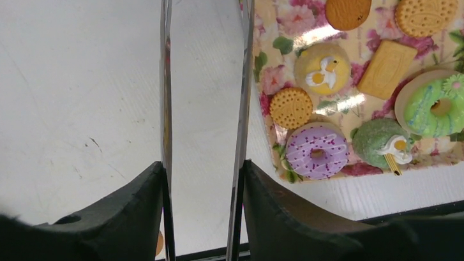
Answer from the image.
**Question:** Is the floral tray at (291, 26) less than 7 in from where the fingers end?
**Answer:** nope

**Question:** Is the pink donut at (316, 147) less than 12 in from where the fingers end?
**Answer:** yep

